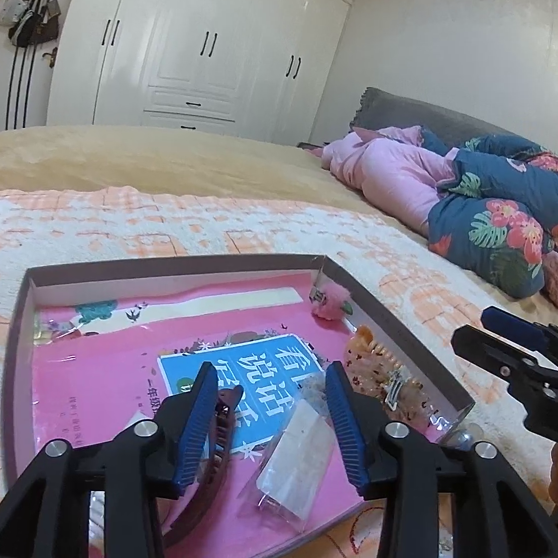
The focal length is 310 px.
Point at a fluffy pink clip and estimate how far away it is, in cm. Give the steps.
Position in the image: (330, 301)
Opposite edges: (328, 283), (332, 320)
Size in pixels = √((332 − 328)² + (320 − 283)²) = 37 px
Physical size ≈ 3.6 cm
Depth = focal length × physical size / size in pixels = 310 × 3.6 / 37 = 30.2 cm
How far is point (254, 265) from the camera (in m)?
0.302
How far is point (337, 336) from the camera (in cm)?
28.9
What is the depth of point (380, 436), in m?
0.075
